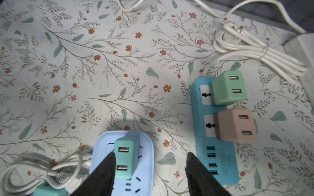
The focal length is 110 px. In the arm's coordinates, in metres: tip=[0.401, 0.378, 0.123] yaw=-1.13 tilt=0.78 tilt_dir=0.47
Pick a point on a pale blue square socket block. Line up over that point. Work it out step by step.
Pale blue square socket block: at (147, 152)
Spot straight below the gripper: (151, 147)
Gap right in the image ≈ -0.006 m
Gap up in the image ≈ -0.008 m
Image right, in the arm's axes = (cos(yaw), sin(yaw)) = (cos(-1.13), sin(-1.13)) = (0.427, -0.904)
Image up, in the arm's axes = (-sin(yaw), cos(yaw)) = (0.904, 0.427)
Move = gap right × image right + gap up × image up = -0.006 × (0.427, -0.904) + (-0.008) × (0.904, 0.427) = (-0.010, 0.002) m
Target = tip + move = (0.401, 0.378) + (-0.010, 0.002) = (0.391, 0.380) m
Distance to move = √((-0.010)² + 0.002²) = 0.010 m
Lined up before moving (within 0.02 m)? 0.010 < 0.02, so yes
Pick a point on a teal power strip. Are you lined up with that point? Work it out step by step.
Teal power strip: at (219, 152)
Spot straight below the gripper: (151, 147)
Gap right in the image ≈ 0.104 m
Gap up in the image ≈ -0.008 m
Image right, in the arm's axes = (cos(yaw), sin(yaw)) = (cos(-1.13), sin(-1.13)) = (0.427, -0.904)
Image up, in the arm's axes = (-sin(yaw), cos(yaw)) = (0.904, 0.427)
Move = gap right × image right + gap up × image up = 0.104 × (0.427, -0.904) + (-0.008) × (0.904, 0.427) = (0.037, -0.097) m
Target = tip + move = (0.401, 0.378) + (0.037, -0.097) = (0.438, 0.281) m
Distance to move = √(0.037² + (-0.097)²) = 0.104 m
Lined up (within 0.02 m)? 0.104 ≥ 0.02, so no
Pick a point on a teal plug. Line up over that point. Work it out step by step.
Teal plug: at (124, 158)
Spot straight below the gripper: (151, 147)
Gap right in the image ≈ -0.031 m
Gap up in the image ≈ -0.007 m
Image right, in the arm's axes = (cos(yaw), sin(yaw)) = (cos(-1.13), sin(-1.13)) = (0.427, -0.904)
Image up, in the arm's axes = (-sin(yaw), cos(yaw)) = (0.904, 0.427)
Move = gap right × image right + gap up × image up = -0.031 × (0.427, -0.904) + (-0.007) × (0.904, 0.427) = (-0.020, 0.025) m
Target = tip + move = (0.401, 0.378) + (-0.020, 0.025) = (0.381, 0.403) m
Distance to move = √((-0.020)² + 0.025²) = 0.032 m
Lined up before moving (within 0.02 m)? 0.032 ≥ 0.02, so no
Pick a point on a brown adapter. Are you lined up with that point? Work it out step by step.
Brown adapter: at (236, 125)
Spot straight below the gripper: (151, 147)
Gap right in the image ≈ 0.105 m
Gap up in the image ≈ 0.027 m
Image right, in the arm's axes = (cos(yaw), sin(yaw)) = (cos(-1.13), sin(-1.13)) = (0.427, -0.904)
Image up, in the arm's axes = (-sin(yaw), cos(yaw)) = (0.904, 0.427)
Move = gap right × image right + gap up × image up = 0.105 × (0.427, -0.904) + 0.027 × (0.904, 0.427) = (0.069, -0.083) m
Target = tip + move = (0.401, 0.378) + (0.069, -0.083) = (0.470, 0.295) m
Distance to move = √(0.069² + (-0.083)²) = 0.108 m
Lined up (within 0.02 m)? 0.108 ≥ 0.02, so no
